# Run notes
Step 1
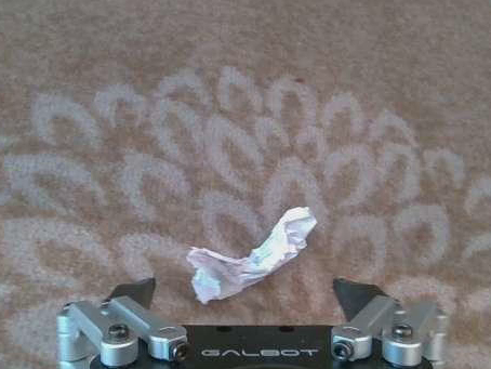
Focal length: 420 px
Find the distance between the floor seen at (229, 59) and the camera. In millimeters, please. About 352mm.
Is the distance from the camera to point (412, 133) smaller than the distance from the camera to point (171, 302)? No.
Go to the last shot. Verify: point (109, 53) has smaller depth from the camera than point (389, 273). No.
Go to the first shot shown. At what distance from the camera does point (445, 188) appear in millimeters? About 325mm.
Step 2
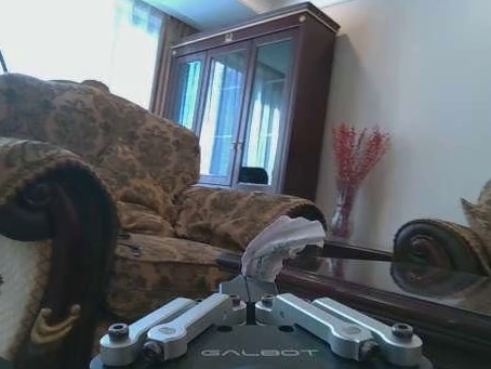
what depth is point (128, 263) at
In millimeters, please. About 999mm.
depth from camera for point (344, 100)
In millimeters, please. About 2981mm.
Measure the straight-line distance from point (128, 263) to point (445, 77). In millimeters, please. About 2268mm.
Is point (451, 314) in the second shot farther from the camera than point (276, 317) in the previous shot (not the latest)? Yes.
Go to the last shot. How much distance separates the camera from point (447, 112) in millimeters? About 2501mm.
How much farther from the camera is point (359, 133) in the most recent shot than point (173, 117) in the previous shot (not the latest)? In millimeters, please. 2550mm.
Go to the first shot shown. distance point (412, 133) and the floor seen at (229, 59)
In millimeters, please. About 162mm.
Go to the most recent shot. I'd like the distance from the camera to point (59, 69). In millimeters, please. About 3221mm.
